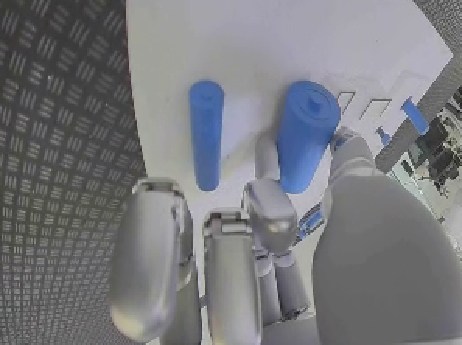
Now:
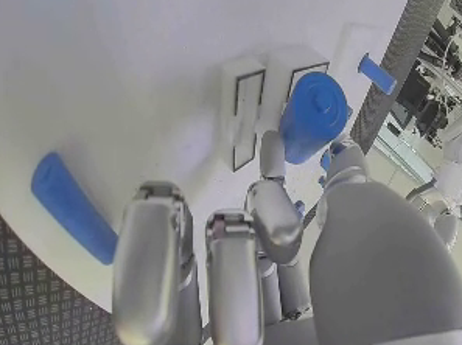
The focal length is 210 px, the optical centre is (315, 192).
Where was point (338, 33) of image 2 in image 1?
[397, 76]
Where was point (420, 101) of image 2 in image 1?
[436, 147]
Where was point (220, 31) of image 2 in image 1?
[336, 53]
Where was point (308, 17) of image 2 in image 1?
[384, 61]
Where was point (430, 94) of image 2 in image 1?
[446, 142]
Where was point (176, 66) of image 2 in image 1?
[305, 65]
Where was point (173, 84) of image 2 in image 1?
[298, 77]
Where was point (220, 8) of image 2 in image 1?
[342, 38]
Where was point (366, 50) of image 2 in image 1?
[410, 94]
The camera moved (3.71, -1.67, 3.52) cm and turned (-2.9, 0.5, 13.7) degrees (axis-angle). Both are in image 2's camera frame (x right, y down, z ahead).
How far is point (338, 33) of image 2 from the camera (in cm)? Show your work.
Same point in image 1: (397, 76)
Lens distortion: too large to triangulate
Estimated depth ≈ 15.2 cm
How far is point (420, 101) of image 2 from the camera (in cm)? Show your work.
Same point in image 1: (436, 147)
Lens distortion: too large to triangulate
Estimated depth ≈ 157.9 cm
